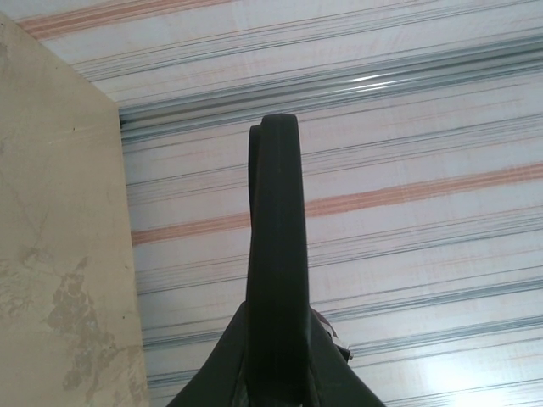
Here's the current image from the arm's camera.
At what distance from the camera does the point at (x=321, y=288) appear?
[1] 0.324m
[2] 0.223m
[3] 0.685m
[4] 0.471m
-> 3
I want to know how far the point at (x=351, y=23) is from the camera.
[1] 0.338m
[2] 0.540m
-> 2
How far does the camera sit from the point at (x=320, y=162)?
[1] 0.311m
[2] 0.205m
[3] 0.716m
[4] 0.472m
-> 3
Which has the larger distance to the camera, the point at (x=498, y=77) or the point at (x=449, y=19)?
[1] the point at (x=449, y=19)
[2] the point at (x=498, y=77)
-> 2
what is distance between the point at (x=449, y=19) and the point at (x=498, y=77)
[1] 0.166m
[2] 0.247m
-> 2
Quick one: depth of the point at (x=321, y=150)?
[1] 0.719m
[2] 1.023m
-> 1
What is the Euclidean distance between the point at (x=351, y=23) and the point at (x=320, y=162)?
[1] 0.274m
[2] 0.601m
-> 1
